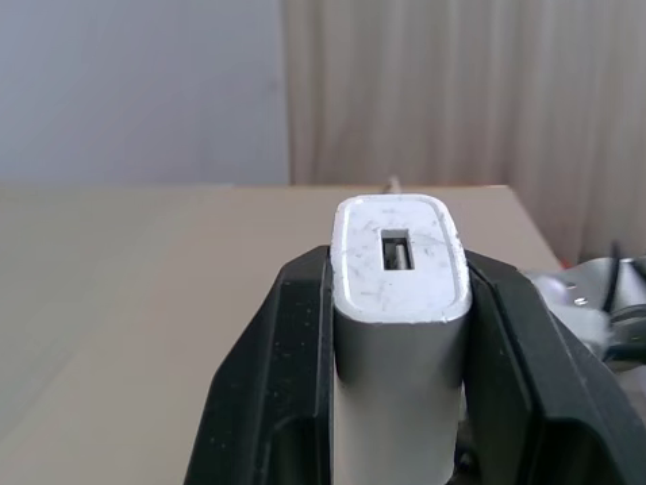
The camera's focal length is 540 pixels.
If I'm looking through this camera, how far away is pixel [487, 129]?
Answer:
That's 1.452 meters.
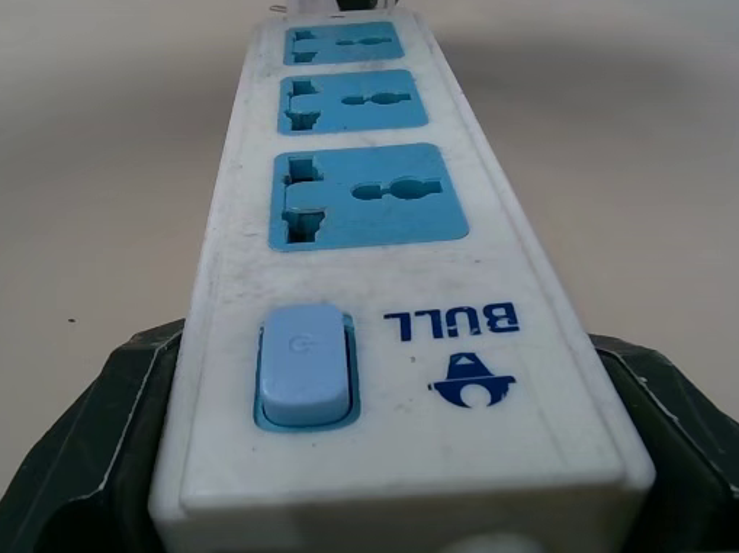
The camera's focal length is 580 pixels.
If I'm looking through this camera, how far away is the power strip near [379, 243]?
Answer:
That's 0.086 meters.
